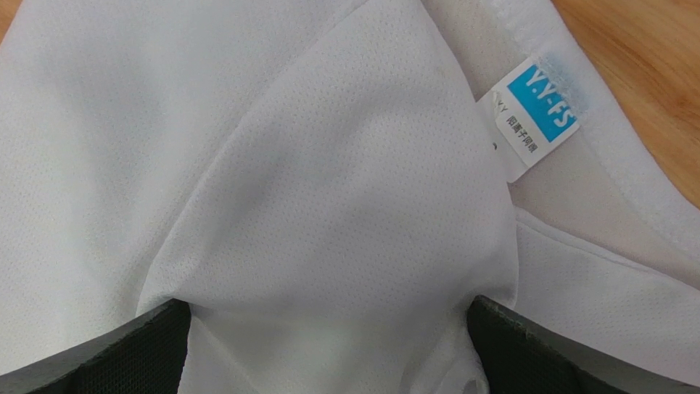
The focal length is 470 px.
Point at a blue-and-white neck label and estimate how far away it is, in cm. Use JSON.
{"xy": [524, 107], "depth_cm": 13.2}
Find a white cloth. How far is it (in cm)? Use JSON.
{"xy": [225, 157], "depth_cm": 12.6}
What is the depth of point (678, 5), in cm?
12.4
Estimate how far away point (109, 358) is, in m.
0.093
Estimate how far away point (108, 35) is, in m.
0.132
